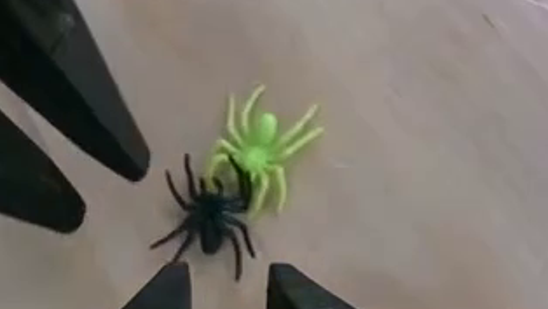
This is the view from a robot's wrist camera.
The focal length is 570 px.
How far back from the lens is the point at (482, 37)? 14.2 centimetres
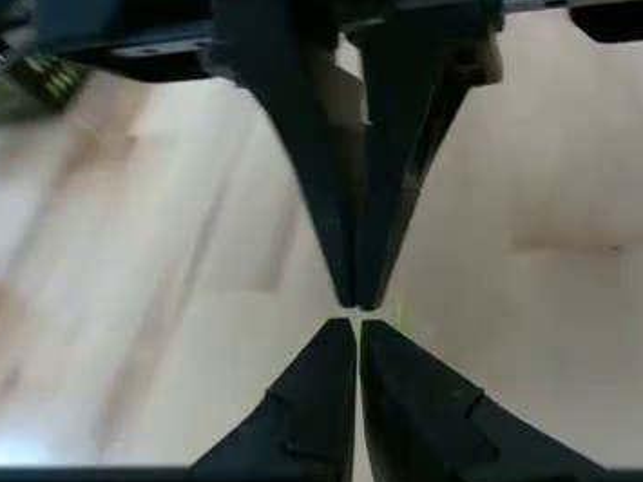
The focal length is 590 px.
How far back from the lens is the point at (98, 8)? 15.8 centimetres
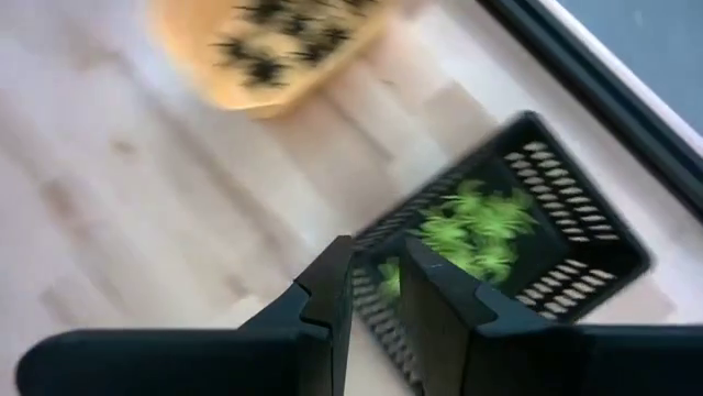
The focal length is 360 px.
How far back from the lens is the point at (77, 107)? 28.6 centimetres
